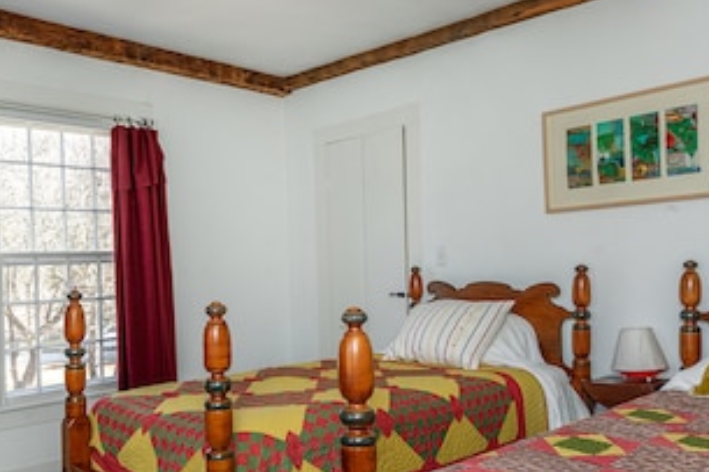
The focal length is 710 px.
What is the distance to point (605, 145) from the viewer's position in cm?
362

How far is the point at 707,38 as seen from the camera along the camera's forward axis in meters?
3.32

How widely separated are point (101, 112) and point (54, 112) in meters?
0.28

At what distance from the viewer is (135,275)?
4.13 meters

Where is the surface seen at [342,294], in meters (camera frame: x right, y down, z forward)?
(-0.09, 0.40, 4.88)

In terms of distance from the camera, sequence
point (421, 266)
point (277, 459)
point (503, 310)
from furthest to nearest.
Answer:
point (421, 266), point (503, 310), point (277, 459)

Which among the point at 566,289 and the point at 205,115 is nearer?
the point at 566,289

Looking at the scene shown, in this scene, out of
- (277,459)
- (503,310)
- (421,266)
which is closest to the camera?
(277,459)

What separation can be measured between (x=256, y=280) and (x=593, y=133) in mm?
2455

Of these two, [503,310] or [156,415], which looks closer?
[156,415]

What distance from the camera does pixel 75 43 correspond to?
156 inches

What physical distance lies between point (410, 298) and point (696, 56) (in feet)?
6.39

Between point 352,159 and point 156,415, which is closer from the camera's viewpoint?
point 156,415

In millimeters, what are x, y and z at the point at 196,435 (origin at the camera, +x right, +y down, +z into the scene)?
(-527, 663, 2293)

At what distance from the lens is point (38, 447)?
377cm

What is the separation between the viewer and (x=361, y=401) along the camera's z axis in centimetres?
171

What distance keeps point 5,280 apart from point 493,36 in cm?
305

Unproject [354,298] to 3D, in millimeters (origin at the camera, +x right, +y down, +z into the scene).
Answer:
(-13, 432, 4831)

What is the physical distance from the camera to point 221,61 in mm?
4740

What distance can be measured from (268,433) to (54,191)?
249cm

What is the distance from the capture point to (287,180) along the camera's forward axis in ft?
17.3

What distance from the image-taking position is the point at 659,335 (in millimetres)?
3417

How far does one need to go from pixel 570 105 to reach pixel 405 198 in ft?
3.86
